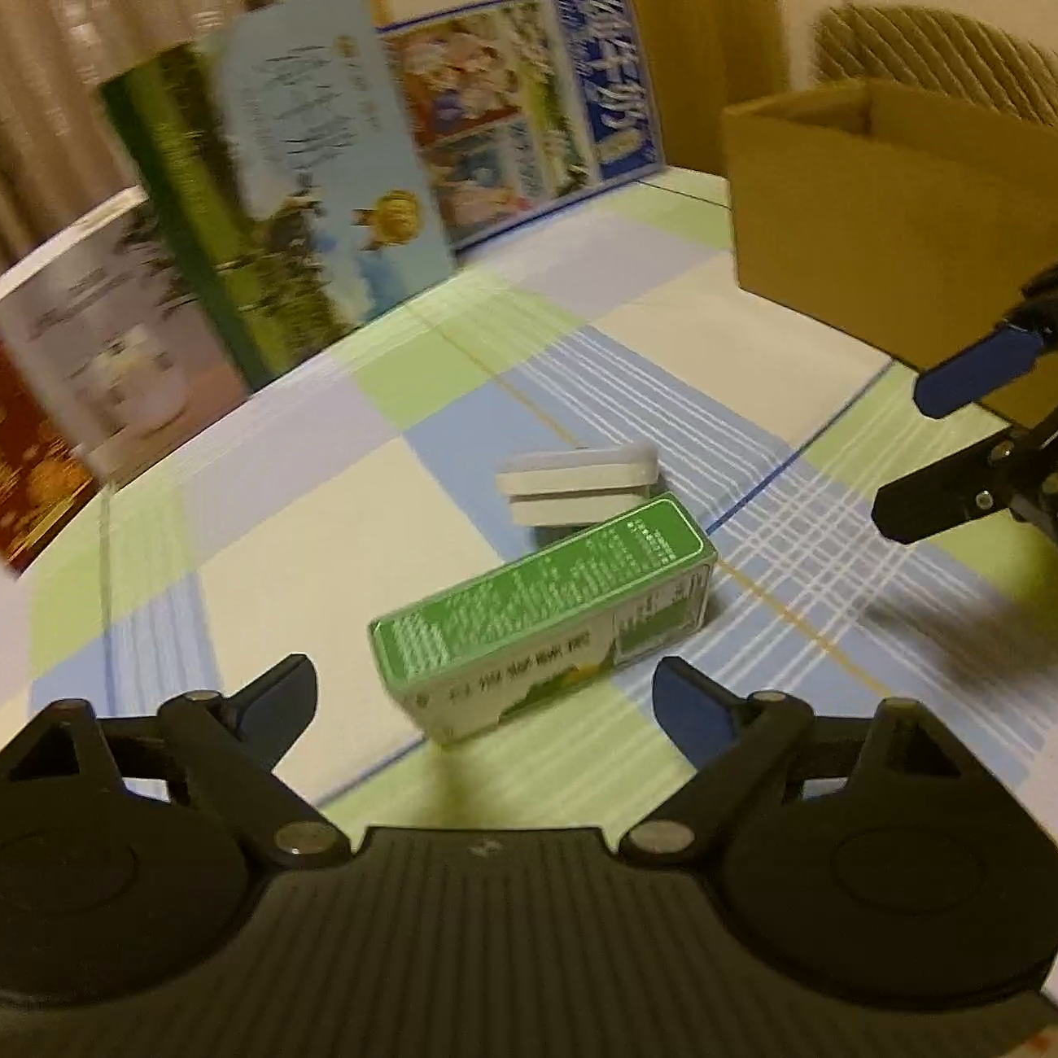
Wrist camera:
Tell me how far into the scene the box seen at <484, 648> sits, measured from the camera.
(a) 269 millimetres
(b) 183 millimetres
(b) 183 millimetres
